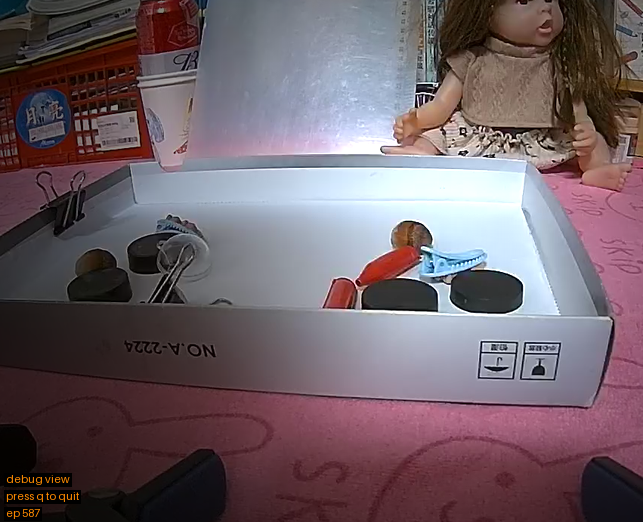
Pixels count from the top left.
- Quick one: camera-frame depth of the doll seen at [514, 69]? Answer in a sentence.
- Seen from the camera, the doll seen at [514, 69] lies at a depth of 0.465 m.
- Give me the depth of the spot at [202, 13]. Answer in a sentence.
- The camera is separated from the spot at [202, 13] by 0.580 m.
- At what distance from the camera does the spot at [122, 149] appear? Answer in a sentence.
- The camera depth at the spot at [122, 149] is 0.646 m.
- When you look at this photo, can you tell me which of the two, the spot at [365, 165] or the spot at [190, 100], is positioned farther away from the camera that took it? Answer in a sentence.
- Ranking the spot at [365, 165] and the spot at [190, 100] by depth, the farther comes out as the spot at [190, 100].
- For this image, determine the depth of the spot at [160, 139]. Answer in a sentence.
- The spot at [160, 139] sits 0.572 m from the camera.
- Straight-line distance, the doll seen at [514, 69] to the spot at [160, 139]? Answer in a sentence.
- The actual distance between the doll seen at [514, 69] and the spot at [160, 139] is close to 0.357 m.
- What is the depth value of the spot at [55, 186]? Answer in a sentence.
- The camera depth at the spot at [55, 186] is 0.551 m.
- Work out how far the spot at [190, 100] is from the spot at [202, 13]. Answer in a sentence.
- The vector from the spot at [190, 100] to the spot at [202, 13] has a length of 0.113 m.
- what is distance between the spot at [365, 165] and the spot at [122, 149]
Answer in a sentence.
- The distance from the spot at [365, 165] to the spot at [122, 149] is 0.382 m.
